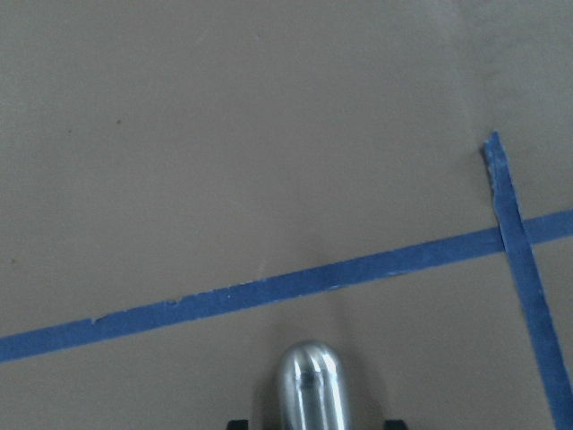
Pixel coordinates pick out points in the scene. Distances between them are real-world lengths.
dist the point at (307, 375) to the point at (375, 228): 62 mm
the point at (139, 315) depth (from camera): 165 mm
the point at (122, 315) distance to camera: 165 mm
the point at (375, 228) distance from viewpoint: 164 mm
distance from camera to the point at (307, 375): 155 mm
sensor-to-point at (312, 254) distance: 164 mm
